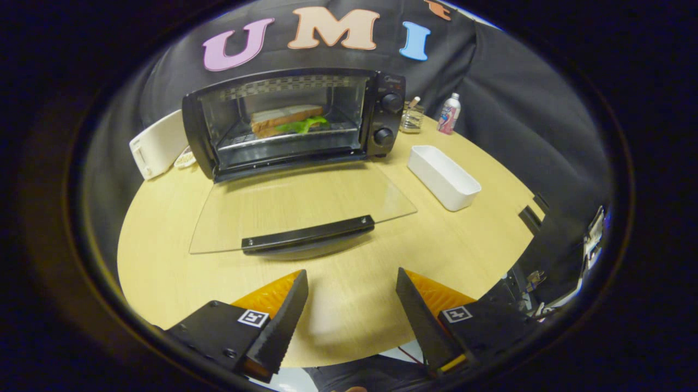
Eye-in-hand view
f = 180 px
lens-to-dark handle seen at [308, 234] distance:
16.9 cm
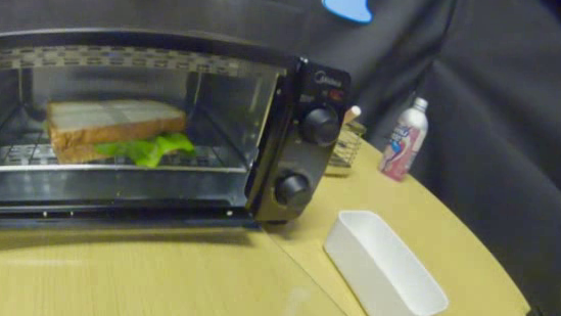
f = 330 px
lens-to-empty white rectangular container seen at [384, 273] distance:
27.8 cm
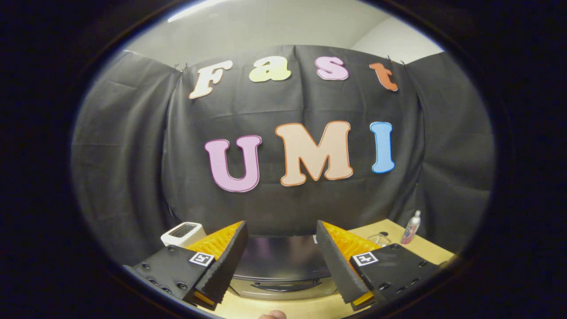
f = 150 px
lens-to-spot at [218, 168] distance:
65.5 cm
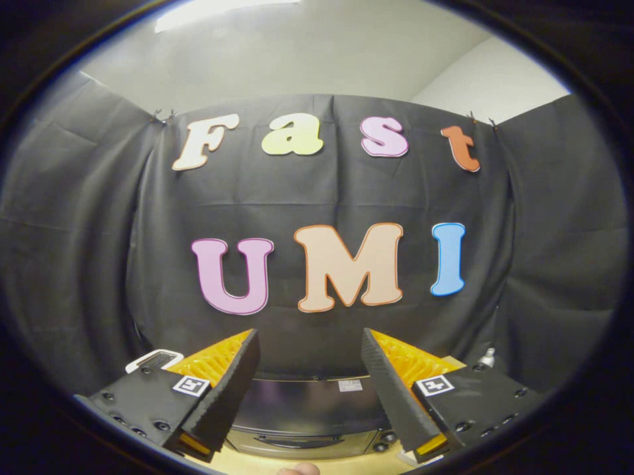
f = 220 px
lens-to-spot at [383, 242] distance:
68.3 cm
